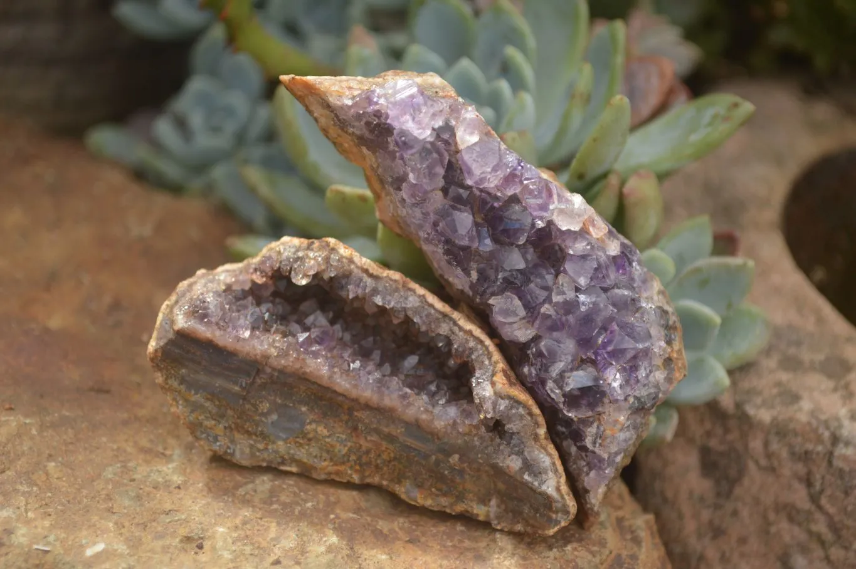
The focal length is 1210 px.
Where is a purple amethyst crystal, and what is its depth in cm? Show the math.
Location: (516, 260)
Opposite edges: (359, 79), (646, 428)
Span in pixels = sqrt((646 - 359)^2 + (428 - 79)^2) = 452 px
Physical span ≈ 10.0 cm
Depth = focal length * physical span / span in pixels = 1210 * 10.0 / 452 = 26.8 cm
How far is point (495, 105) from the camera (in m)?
0.323
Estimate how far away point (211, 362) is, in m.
0.270
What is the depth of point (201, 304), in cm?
26.7
